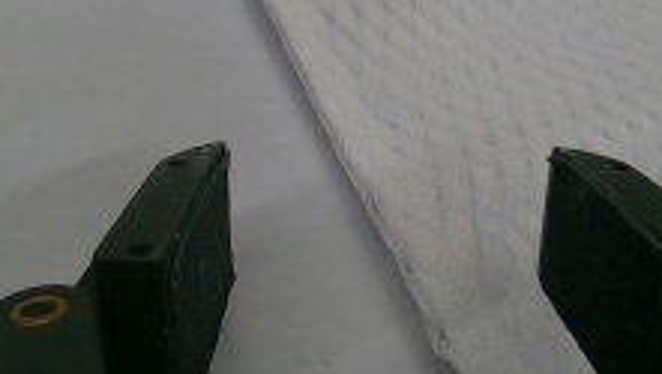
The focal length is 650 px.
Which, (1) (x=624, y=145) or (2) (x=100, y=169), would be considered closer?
(2) (x=100, y=169)

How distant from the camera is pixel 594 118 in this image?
0.495 feet

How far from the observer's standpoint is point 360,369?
0.11 meters

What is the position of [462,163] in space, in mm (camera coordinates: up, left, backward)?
(5, -28, -139)

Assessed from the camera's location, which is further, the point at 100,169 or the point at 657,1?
the point at 657,1

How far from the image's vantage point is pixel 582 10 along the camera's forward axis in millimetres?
166

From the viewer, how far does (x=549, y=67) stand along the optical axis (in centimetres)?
15.5

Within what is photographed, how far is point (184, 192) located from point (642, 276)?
0.06 m

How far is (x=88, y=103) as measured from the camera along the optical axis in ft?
0.41

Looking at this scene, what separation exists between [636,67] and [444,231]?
0.07 m

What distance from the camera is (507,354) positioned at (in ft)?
0.40

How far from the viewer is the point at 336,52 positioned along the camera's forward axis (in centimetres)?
14.4

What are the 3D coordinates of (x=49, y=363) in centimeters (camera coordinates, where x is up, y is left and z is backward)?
(-1.7, 2.6, -6.0)

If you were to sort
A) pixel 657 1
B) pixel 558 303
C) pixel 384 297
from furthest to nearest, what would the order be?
pixel 657 1 > pixel 384 297 > pixel 558 303

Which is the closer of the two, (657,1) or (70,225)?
(70,225)

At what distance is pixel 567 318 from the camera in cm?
9.5

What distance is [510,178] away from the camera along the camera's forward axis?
0.457 ft

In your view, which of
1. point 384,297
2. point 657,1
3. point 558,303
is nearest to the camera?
point 558,303

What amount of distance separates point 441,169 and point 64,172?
0.244ft

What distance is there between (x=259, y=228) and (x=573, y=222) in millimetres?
56

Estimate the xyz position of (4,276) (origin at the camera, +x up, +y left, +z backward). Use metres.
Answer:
(-0.015, 0.055, -0.108)

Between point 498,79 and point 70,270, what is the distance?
0.10m

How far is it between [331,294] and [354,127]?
3.7 cm
